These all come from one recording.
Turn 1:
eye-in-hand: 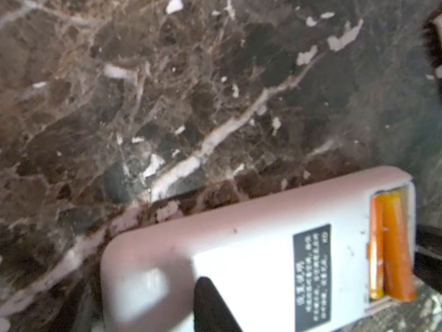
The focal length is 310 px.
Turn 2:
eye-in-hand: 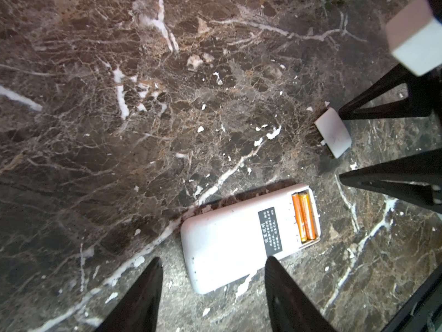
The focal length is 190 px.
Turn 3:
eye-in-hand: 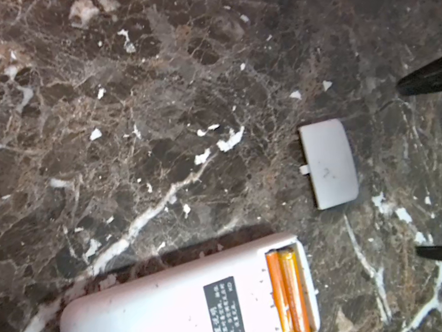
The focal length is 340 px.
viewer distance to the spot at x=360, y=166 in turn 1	164 mm
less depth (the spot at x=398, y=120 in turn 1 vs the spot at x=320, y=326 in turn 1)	the spot at x=320, y=326 in turn 1
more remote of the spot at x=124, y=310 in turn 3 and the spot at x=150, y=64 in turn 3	the spot at x=150, y=64 in turn 3
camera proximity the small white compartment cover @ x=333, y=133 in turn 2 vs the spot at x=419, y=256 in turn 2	the small white compartment cover @ x=333, y=133 in turn 2
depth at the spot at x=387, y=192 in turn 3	274 mm
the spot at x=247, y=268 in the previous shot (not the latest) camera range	157 mm
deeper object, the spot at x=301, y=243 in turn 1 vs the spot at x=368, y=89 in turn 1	the spot at x=368, y=89 in turn 1
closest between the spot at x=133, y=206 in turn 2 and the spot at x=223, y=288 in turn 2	the spot at x=133, y=206 in turn 2
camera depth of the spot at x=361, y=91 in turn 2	252 mm
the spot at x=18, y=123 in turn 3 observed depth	137 mm
